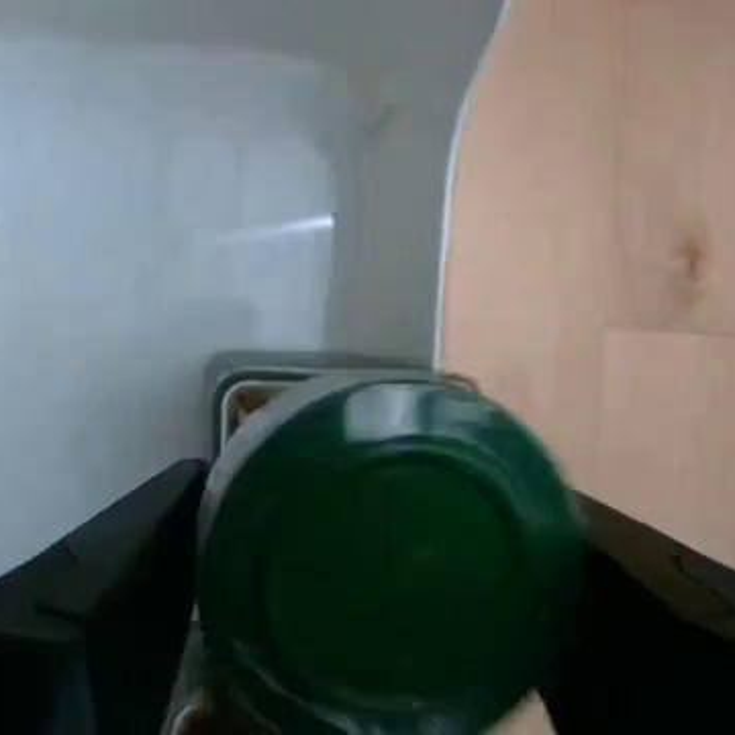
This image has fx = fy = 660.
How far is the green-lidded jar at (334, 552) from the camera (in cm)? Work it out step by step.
True size ≈ 4.5 cm
Endpoints: (197, 552), (582, 552)
Apparent size = 582 - 197 = 385 px
Distance from the camera = focal length * true size / apparent size = 660 * 4.5 / 385 = 7.7 cm
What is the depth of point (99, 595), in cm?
6.2
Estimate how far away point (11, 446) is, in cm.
17.0
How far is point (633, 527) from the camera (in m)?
0.080
